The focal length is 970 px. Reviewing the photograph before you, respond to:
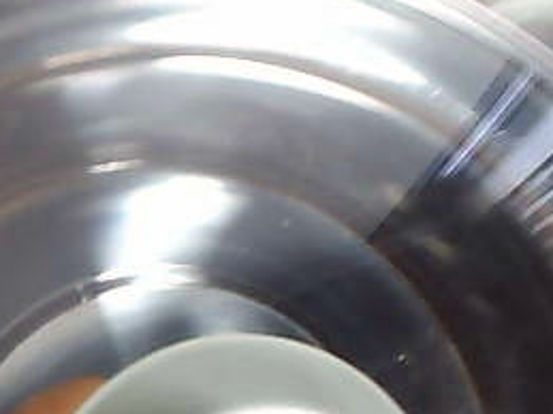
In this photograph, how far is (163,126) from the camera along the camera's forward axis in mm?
225

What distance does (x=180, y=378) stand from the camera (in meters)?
0.152

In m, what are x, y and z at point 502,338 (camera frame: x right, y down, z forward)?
(0.054, 0.031, 0.231)

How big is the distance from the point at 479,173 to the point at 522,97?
1.9 centimetres

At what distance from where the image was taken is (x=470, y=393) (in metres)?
0.238

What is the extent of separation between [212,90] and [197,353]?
0.271ft

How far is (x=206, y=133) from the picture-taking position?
0.228 metres

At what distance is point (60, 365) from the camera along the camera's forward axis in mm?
235

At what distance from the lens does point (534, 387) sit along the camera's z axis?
0.226 meters

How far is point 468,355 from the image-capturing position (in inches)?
9.39

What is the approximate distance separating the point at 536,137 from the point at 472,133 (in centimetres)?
1.4

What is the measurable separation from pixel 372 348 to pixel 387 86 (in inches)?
2.61

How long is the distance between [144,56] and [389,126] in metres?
0.057

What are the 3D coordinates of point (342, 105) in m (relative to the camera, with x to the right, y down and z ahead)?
(0.015, -0.023, 0.225)

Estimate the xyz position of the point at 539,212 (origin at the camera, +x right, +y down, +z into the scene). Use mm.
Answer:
(58, 1, 220)

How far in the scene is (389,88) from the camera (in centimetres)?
22.2

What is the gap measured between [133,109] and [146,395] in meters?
0.088

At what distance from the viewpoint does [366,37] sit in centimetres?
21.9
